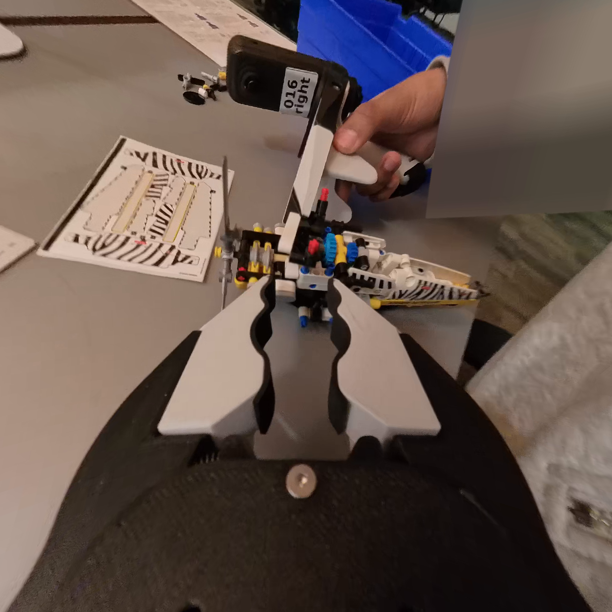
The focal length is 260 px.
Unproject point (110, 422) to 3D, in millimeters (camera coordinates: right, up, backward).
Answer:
(-50, -30, -65)

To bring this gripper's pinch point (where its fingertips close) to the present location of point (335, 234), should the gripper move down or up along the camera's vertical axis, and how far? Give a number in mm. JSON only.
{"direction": "up", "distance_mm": 36}

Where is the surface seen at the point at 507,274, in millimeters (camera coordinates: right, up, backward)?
(1283, 198, -1632)

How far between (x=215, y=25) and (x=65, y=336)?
0.553 meters

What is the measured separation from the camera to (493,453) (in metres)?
0.059

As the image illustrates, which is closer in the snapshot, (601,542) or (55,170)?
(601,542)

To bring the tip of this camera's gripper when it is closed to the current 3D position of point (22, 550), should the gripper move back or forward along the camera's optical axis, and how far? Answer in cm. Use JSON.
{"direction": "back", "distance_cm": 4.3}

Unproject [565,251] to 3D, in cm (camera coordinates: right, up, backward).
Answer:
(205.5, 43.5, -203.3)

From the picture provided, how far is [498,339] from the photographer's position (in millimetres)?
343

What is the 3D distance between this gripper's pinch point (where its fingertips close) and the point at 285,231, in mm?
39

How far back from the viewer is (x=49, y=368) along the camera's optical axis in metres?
0.143

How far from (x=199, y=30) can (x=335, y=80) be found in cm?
38.9

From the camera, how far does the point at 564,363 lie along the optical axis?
164 mm

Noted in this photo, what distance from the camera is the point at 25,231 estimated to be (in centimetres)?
17.6

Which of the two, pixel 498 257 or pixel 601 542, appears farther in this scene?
pixel 498 257

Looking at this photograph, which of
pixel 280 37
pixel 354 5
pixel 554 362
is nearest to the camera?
pixel 554 362

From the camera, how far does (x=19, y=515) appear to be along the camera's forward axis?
115 millimetres

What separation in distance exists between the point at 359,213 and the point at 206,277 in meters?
0.191

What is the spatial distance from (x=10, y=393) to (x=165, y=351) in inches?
2.86

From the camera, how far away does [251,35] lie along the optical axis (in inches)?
17.65

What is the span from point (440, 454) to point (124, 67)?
462mm

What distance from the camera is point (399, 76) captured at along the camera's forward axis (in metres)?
0.288

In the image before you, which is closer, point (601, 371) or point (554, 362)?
point (601, 371)

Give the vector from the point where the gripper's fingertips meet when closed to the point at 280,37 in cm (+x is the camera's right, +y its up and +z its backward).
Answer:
(-4.9, 48.8, -32.8)

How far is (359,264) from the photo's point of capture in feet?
0.571

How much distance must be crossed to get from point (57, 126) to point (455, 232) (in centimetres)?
43.8

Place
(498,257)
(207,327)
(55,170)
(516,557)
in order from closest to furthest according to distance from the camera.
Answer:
(516,557), (207,327), (55,170), (498,257)
